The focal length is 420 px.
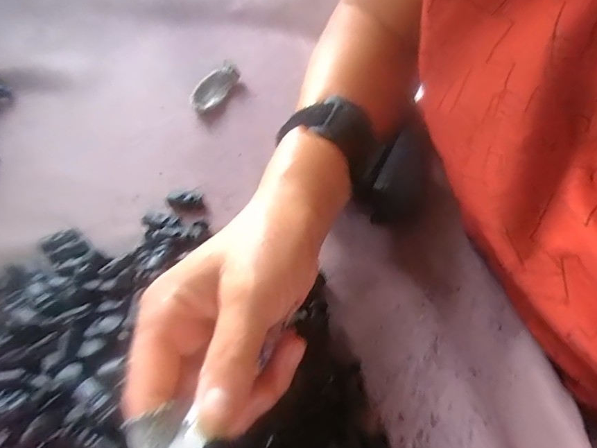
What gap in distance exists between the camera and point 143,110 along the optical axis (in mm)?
389

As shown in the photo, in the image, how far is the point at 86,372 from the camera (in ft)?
0.758

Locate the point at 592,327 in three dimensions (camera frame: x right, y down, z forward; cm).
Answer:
(12.2, 4.3, 17.2)

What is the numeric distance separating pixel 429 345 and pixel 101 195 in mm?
263

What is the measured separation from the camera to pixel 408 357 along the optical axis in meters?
0.252

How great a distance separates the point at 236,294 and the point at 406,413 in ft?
0.437

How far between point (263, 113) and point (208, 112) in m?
0.048

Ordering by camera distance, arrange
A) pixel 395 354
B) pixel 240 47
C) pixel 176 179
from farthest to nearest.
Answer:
pixel 240 47
pixel 176 179
pixel 395 354

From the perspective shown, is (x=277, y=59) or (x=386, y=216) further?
(x=277, y=59)

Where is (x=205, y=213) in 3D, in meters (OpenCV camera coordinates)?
(-0.069, -0.008, 0.321)

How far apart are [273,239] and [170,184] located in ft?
0.563

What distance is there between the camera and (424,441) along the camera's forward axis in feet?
0.766

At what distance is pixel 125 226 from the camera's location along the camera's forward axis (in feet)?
1.064

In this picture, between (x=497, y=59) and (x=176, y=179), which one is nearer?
(x=497, y=59)

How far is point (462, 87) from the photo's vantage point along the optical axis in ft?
0.680

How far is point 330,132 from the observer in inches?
10.21

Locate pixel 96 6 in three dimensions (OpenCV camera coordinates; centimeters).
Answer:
(-21.7, -23.5, 46.5)

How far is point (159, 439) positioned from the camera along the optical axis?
0.563 ft

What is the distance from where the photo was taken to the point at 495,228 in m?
0.202

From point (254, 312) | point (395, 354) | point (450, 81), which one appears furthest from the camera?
point (395, 354)

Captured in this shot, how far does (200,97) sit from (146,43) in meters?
0.122

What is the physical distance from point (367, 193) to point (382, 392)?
0.396 ft

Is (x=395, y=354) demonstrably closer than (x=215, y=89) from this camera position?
Yes
